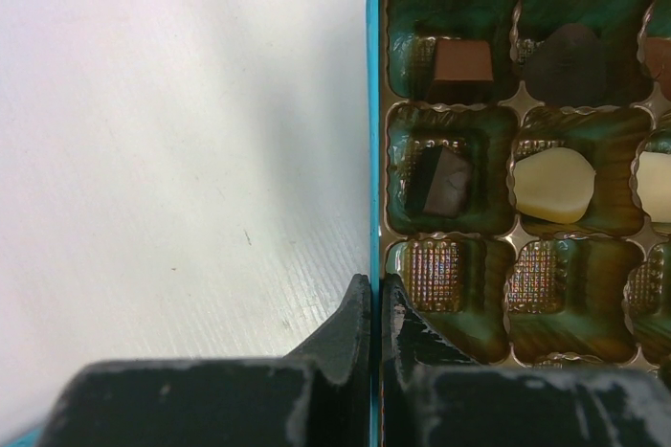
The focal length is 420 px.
Grasp planning: width of the chocolate at <565, 66> (inches)?

1.3 in

How far is the chocolate at <565, 66> from me, looking through this camera (inches)?

6.8 in

